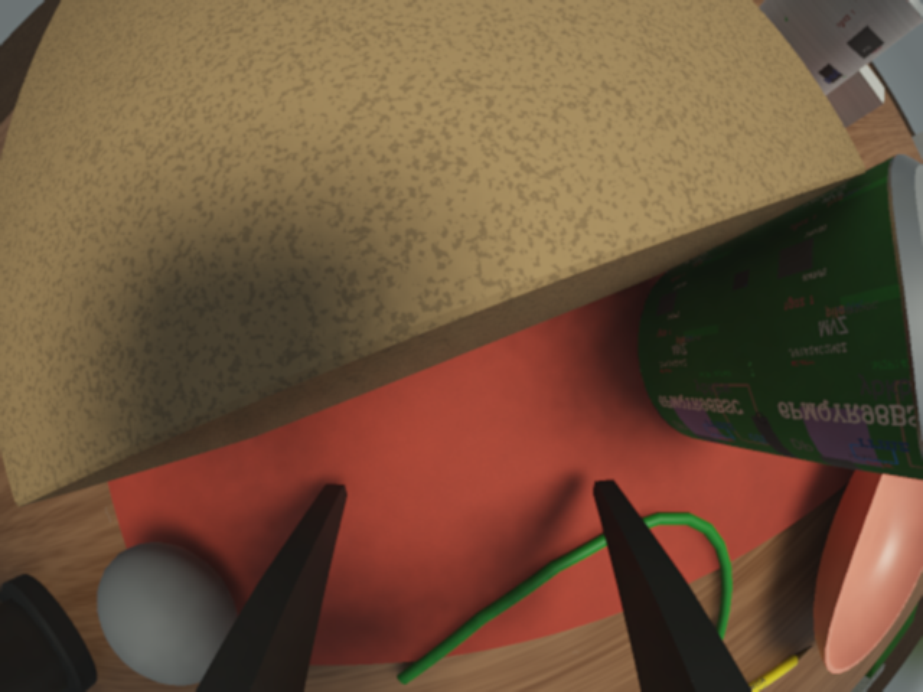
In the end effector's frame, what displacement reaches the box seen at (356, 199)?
left by 12mm, up by 90mm, back by 56mm
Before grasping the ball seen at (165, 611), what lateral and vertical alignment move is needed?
left by 94mm, down by 15mm
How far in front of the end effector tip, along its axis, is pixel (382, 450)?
about 12mm
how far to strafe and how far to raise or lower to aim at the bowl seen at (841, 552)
right by 180mm, down by 41mm
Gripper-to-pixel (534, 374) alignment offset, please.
right by 23mm, up by 29mm
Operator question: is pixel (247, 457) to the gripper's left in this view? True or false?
true
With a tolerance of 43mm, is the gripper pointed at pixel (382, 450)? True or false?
true
